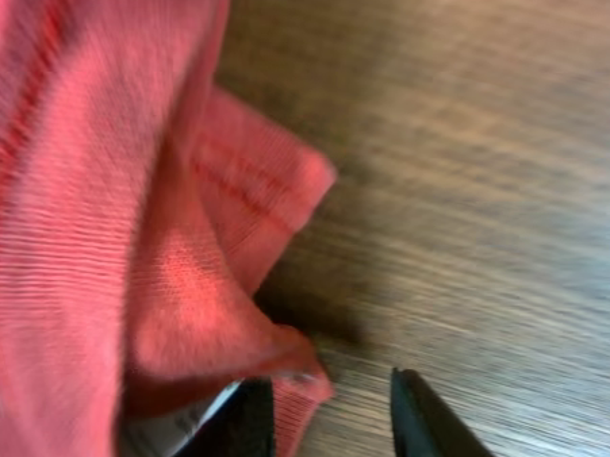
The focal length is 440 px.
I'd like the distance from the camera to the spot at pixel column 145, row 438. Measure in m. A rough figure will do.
about 0.12 metres
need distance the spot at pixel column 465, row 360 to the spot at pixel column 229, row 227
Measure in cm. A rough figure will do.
about 7 centimetres
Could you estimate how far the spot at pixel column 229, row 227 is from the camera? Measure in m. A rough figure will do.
about 0.10 metres
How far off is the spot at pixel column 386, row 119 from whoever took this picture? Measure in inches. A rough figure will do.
about 4 inches
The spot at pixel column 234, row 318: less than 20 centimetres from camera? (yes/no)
yes
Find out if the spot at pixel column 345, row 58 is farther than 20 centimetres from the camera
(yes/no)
no
